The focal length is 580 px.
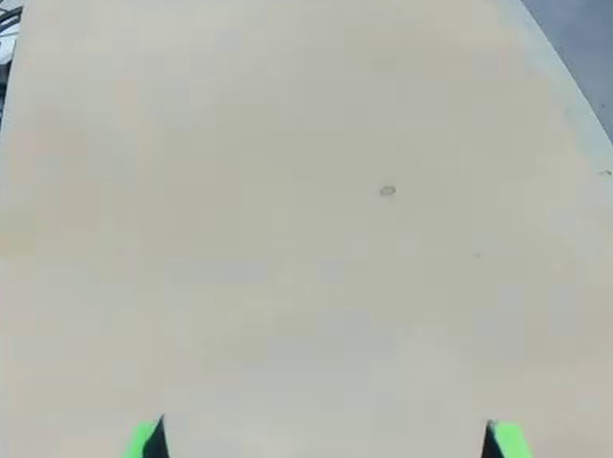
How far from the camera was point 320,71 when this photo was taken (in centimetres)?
58.4

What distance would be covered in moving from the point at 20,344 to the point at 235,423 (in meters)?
0.18

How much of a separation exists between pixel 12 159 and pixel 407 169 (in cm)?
37.1

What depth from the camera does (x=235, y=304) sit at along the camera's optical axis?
43.7 centimetres

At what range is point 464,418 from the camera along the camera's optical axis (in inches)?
16.11

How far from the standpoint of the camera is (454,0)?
689mm

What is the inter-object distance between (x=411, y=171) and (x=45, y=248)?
331 mm

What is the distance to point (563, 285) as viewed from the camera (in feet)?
1.58

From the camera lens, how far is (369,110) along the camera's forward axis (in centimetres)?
56.1

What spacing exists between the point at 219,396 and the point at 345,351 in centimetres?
10.1

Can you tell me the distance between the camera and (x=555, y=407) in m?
0.42

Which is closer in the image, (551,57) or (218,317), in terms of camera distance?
(218,317)

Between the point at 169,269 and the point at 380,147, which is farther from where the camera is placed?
the point at 380,147

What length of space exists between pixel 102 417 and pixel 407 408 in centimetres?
22.6

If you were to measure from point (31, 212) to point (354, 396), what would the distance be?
313mm

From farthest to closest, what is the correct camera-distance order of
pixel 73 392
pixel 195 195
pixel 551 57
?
pixel 551 57, pixel 195 195, pixel 73 392

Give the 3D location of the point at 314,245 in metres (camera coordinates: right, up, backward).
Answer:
(0.007, -0.013, -0.473)

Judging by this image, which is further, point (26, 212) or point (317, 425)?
point (26, 212)

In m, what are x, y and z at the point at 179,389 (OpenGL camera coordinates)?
(-0.092, -0.116, -0.398)

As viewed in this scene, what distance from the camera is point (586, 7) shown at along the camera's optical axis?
2371 millimetres

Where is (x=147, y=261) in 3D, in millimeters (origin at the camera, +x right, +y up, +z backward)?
(-128, -25, -448)

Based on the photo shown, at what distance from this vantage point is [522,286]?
1.561ft

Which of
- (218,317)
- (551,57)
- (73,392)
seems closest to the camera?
(73,392)
